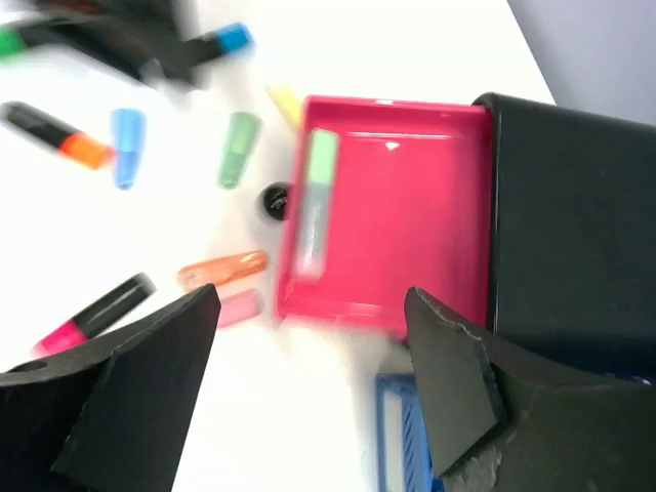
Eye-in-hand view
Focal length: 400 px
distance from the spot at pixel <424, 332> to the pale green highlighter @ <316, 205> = 200 millimeters
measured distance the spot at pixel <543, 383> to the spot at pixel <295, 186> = 253 millimeters
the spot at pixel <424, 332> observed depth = 124 millimeters
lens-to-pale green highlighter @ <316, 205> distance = 310 millimeters
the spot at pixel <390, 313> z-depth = 298 millimeters
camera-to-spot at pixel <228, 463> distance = 376 millimeters
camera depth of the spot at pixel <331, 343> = 414 millimeters
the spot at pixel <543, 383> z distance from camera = 62 millimeters
